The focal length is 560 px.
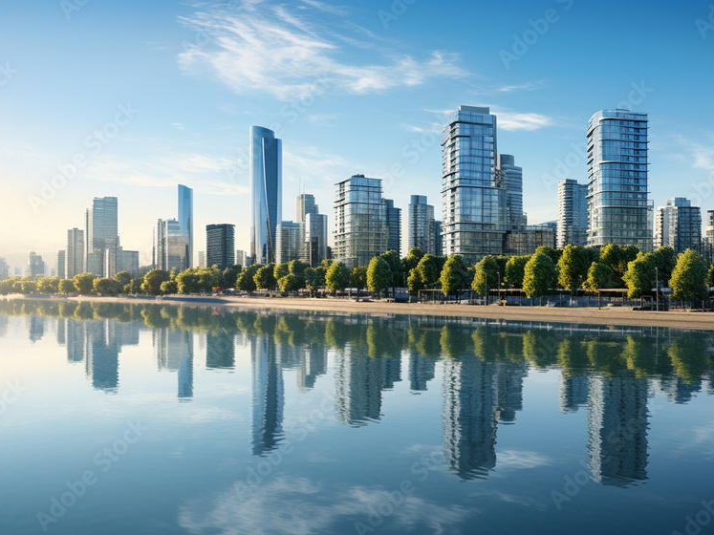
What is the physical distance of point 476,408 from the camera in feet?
110

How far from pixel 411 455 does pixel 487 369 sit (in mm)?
24141

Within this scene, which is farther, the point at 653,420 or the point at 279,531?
the point at 653,420

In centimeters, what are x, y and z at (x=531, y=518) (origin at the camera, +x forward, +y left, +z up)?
(1840, -570, -822)

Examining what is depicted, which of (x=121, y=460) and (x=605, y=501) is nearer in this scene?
(x=605, y=501)

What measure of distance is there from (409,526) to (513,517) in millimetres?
3535

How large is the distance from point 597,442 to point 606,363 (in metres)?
25.6

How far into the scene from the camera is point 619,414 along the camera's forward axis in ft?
105

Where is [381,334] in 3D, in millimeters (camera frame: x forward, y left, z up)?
(77762, -3409, -9469)

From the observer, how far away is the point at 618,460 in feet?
79.0

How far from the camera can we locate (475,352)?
58487 mm

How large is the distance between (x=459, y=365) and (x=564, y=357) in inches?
456

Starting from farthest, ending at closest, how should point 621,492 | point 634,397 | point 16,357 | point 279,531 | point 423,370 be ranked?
point 16,357, point 423,370, point 634,397, point 621,492, point 279,531

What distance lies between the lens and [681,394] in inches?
1485

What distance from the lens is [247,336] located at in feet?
257

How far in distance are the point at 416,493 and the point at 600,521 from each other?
6.08 m

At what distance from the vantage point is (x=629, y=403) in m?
34.8

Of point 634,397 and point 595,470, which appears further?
point 634,397

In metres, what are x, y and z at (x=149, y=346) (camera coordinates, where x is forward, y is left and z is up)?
(67.62, 25.66, -9.80)

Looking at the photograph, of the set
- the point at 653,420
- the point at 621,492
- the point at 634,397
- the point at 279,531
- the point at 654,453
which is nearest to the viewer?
the point at 279,531

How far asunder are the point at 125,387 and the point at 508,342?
43.8 meters

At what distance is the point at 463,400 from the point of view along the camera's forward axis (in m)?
35.5

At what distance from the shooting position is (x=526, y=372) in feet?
150
